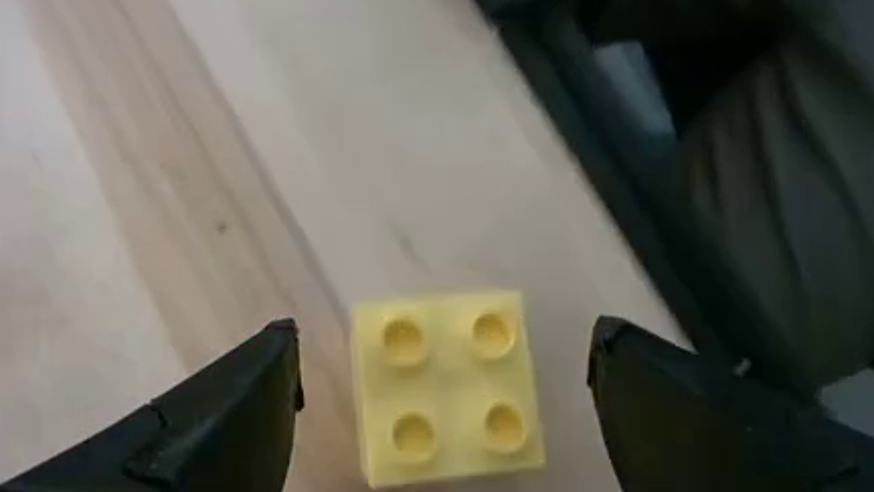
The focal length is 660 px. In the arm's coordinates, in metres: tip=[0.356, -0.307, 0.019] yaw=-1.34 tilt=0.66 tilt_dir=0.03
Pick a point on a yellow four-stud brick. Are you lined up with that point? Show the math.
Yellow four-stud brick: pixel (444, 391)
Where the gripper would land, going straight down: (437, 353)
Error right in the image ≈ 0.002 m
Error up in the image ≈ -0.007 m
Image right, in the arm's axes = (cos(yaw), sin(yaw)) = (cos(-1.34), sin(-1.34)) = (0.229, -0.973)
Image up, in the arm's axes = (-sin(yaw), cos(yaw)) = (0.973, 0.229)
Move = error right × image right + error up × image up = 0.002 × (0.229, -0.973) + (-0.007) × (0.973, 0.229) = (-0.006, -0.004) m
Target = tip + move = (0.356, -0.307) + (-0.006, -0.004) = (0.350, -0.311) m
Distance to move = √((-0.006)² + (-0.004)²) = 0.007 m
Lined up (within 0.02 m)? 0.007 < 0.02, so yes
